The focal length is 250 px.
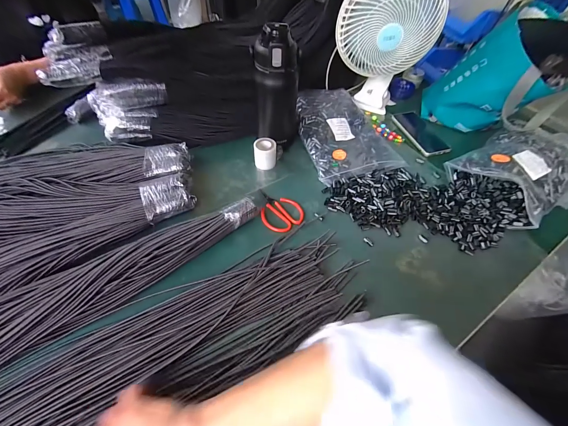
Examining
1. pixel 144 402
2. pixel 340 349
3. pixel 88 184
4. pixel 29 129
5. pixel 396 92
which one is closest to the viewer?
pixel 340 349

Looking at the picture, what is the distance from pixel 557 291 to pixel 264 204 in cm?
87.0

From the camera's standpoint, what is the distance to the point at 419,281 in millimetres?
420

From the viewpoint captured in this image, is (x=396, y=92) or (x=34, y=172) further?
(x=396, y=92)

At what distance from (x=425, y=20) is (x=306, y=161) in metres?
0.353

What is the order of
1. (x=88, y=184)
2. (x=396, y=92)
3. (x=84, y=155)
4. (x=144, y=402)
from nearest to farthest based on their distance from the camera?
(x=144, y=402) < (x=88, y=184) < (x=84, y=155) < (x=396, y=92)

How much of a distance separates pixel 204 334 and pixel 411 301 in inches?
12.29

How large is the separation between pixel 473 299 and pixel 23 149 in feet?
3.072

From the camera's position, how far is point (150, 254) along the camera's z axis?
1.263 ft

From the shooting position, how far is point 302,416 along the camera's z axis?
0.236 metres

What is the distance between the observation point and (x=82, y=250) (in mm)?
399

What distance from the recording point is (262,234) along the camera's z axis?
0.466 m

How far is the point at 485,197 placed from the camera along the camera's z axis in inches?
20.73

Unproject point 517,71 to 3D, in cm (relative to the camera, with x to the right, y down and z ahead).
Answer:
(47.3, -28.6, 51.4)

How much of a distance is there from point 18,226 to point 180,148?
0.291 meters

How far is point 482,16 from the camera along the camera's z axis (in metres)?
0.655

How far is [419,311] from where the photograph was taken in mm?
389

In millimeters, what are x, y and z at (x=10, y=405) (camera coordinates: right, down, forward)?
(-322, 226, 299)

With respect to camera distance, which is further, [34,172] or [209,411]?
[34,172]

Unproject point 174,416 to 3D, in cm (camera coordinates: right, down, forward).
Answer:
(-9.7, 18.1, 22.6)

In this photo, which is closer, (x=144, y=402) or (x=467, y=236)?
(x=144, y=402)

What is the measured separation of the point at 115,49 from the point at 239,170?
1.162 feet

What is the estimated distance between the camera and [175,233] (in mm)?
408
